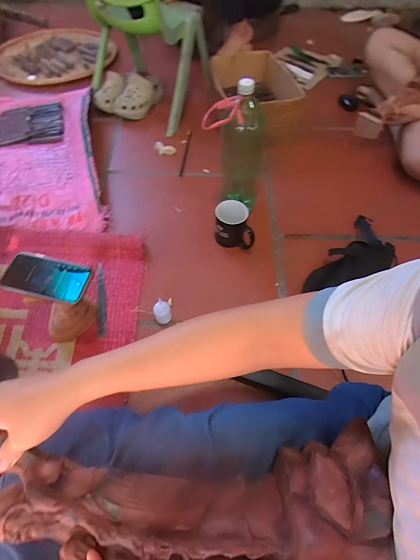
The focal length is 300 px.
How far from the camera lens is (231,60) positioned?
1.03 metres

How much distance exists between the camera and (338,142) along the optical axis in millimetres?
1033

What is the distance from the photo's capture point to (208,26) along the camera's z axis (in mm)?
1224

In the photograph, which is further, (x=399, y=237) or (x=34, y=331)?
(x=399, y=237)

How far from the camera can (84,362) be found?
31.2 cm

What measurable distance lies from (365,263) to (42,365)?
2.466 ft

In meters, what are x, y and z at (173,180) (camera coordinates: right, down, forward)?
(-0.111, -0.302, 0.908)

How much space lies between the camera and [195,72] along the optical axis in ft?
3.75

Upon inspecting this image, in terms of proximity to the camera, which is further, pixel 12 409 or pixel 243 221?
pixel 243 221

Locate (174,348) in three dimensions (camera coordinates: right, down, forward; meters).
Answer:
(-0.038, 0.075, 0.326)

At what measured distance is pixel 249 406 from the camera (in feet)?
1.46

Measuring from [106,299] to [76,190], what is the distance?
0.35 metres

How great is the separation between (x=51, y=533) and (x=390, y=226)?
1.03 m

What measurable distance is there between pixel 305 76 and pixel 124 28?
73.8cm

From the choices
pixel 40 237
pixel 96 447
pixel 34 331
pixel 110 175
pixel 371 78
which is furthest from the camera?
pixel 371 78

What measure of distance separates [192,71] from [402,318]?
4.158ft

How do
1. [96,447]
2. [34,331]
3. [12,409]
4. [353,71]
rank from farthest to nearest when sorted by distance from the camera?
1. [353,71]
2. [34,331]
3. [96,447]
4. [12,409]

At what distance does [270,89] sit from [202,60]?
0.26m

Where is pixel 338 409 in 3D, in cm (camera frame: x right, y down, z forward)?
(18.2, 18.3, 42.3)

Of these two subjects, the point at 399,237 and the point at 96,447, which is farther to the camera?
the point at 399,237

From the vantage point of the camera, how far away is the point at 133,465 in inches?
14.24

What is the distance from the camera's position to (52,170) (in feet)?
3.01

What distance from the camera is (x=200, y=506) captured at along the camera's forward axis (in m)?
0.33
